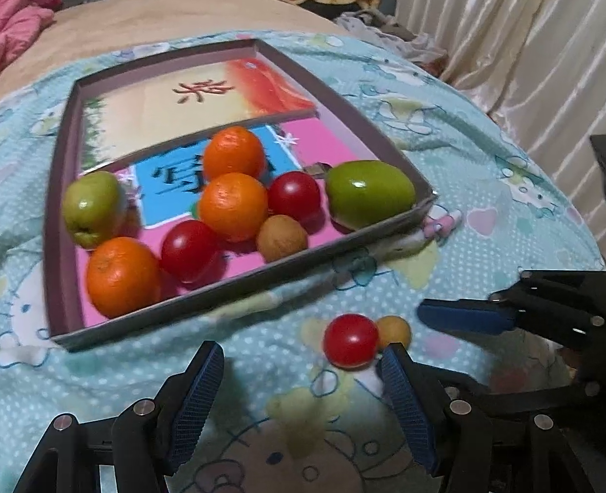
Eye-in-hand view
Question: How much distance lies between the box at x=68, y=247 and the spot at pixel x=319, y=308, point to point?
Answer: About 15.6 centimetres

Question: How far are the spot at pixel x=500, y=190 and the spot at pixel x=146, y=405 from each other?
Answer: About 31.7 centimetres

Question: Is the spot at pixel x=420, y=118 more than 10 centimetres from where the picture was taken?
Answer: Yep

